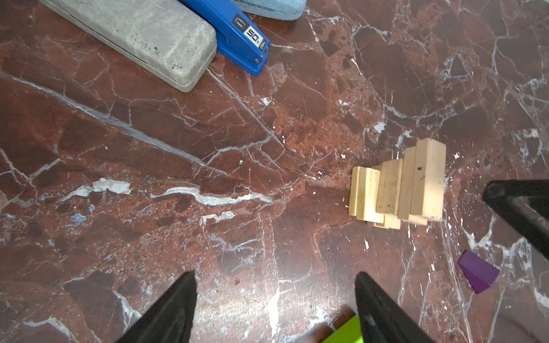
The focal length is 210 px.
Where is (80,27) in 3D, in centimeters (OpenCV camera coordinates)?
(-19.4, -13.5, 20.7)

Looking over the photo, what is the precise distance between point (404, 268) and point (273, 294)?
0.189 meters

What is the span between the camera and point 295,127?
0.265 meters

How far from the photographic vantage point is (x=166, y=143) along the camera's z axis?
0.222 metres

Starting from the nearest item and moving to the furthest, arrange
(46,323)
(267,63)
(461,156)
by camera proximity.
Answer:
(46,323) < (267,63) < (461,156)

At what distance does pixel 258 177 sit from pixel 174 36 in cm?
15.9

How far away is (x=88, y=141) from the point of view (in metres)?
0.204

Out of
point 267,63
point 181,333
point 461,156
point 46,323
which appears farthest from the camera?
point 461,156

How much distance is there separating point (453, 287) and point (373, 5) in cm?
42.8

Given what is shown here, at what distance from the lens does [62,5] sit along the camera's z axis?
0.185 metres

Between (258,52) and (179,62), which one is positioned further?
(258,52)

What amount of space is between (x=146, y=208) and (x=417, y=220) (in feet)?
0.906

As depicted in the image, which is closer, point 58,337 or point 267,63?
point 58,337

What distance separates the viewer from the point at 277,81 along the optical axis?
0.871ft

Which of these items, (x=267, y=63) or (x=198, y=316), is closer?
(x=198, y=316)

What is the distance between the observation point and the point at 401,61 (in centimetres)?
33.0

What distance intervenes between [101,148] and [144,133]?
0.040 metres

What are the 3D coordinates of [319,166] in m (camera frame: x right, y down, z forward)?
(0.059, -0.006, 0.268)

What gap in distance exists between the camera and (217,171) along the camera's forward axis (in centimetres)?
23.3

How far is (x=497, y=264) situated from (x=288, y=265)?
1.207 feet

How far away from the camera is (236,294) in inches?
8.80

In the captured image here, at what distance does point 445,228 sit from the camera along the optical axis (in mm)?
314

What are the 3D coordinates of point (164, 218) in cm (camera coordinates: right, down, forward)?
(-11.3, 4.5, 21.4)
